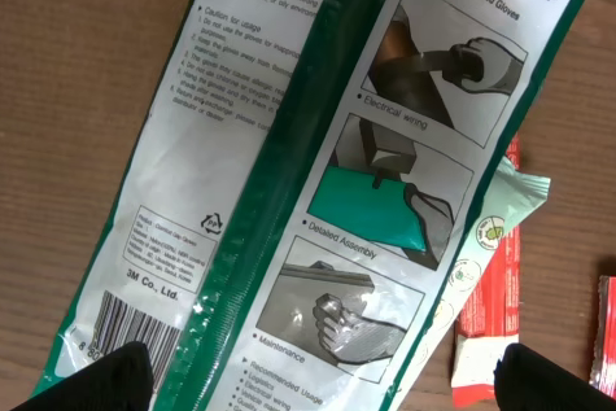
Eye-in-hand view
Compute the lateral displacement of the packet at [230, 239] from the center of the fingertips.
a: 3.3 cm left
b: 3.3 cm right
a: 3.3 cm left
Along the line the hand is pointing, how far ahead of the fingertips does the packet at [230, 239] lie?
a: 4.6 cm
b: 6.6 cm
b: 6.6 cm
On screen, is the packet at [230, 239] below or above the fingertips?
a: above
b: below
a: above
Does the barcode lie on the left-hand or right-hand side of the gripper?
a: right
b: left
b: left
